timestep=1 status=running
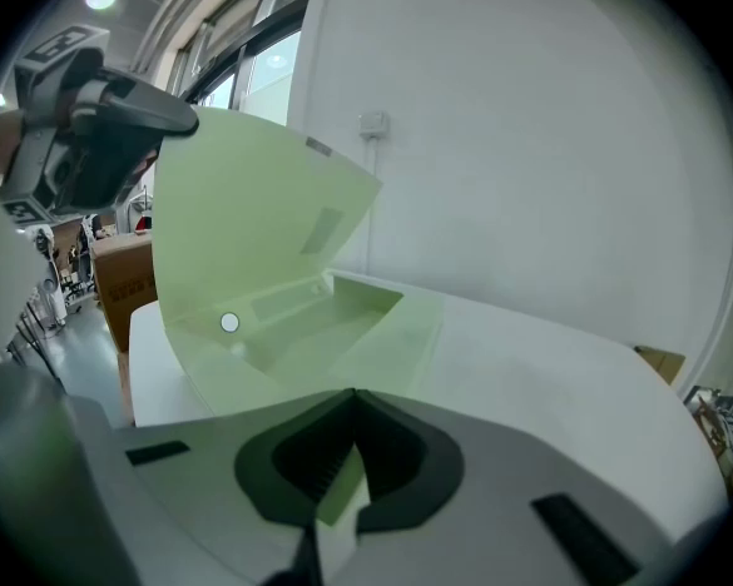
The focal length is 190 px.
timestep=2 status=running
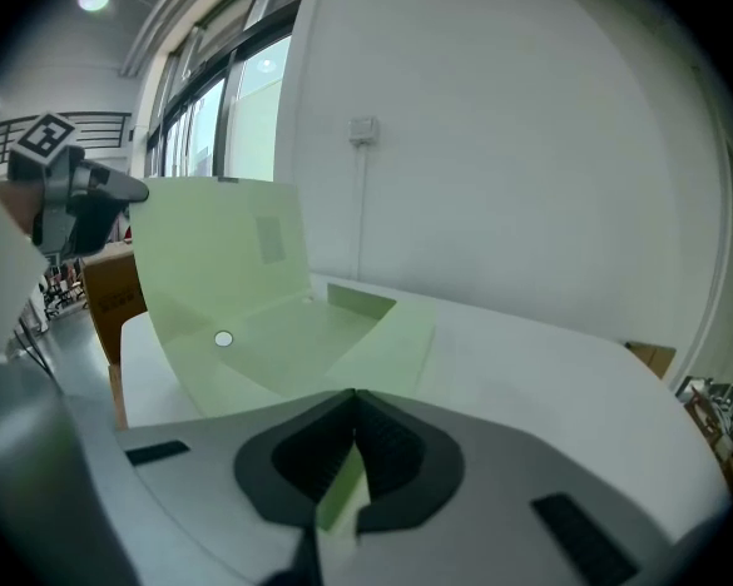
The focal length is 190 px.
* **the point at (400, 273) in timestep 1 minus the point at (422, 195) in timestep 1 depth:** 3.8 inches.
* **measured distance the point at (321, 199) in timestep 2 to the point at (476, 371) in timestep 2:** 26.5 inches.
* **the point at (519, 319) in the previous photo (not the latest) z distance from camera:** 15.5 inches.
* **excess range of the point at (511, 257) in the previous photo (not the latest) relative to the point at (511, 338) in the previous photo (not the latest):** 5.9 inches.
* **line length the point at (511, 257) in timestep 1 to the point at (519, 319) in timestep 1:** 7.5 inches.
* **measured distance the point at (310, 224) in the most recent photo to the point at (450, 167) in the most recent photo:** 20.0 inches.
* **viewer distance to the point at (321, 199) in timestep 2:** 24.7 inches.
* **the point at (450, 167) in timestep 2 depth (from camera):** 18.3 inches.
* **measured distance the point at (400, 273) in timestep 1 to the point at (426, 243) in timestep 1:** 5.0 inches.
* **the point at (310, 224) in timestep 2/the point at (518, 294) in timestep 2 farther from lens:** The point at (310, 224) in timestep 2.
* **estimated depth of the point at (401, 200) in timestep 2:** 21.4 inches.
